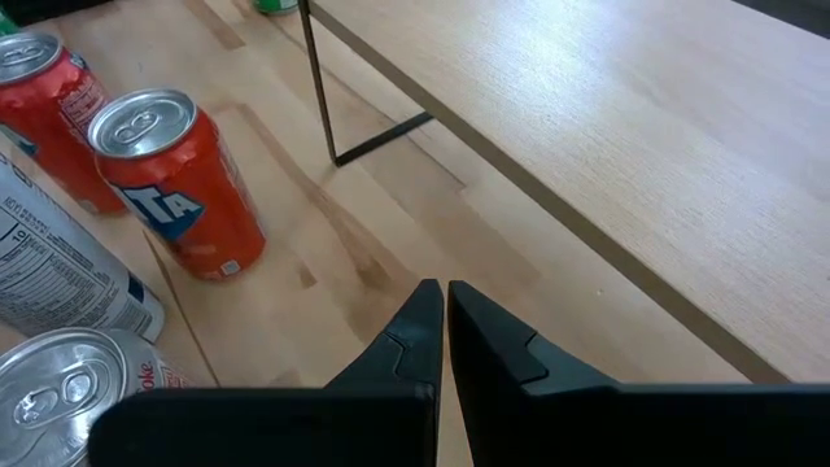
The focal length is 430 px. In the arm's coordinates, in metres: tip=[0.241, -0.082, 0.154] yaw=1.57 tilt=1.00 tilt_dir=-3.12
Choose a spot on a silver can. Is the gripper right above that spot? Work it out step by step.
Silver can: pixel (75, 369)
Where the gripper would land: (442, 436)
Error right in the image ≈ -0.130 m
Error up in the image ≈ -0.002 m
Image right, in the arm's axes = (cos(yaw), sin(yaw)) = (cos(1.57), sin(1.57)) = (0.001, 1.000)
Image up, in the arm's axes = (-sin(yaw), cos(yaw)) = (-1.000, 0.001)
Move = error right · image right + error up · image up = -0.130 · (0.001, 1.000) + (-0.002) · (-1.000, 0.001) = (0.002, -0.130) m
Target = tip + move = (0.241, -0.082) + (0.002, -0.130) = (0.243, -0.212) m
Distance to move = √(0.002² + (-0.130)²) = 0.130 m
Lined up (within 0.02 m)? 0.130 ≥ 0.02, so no
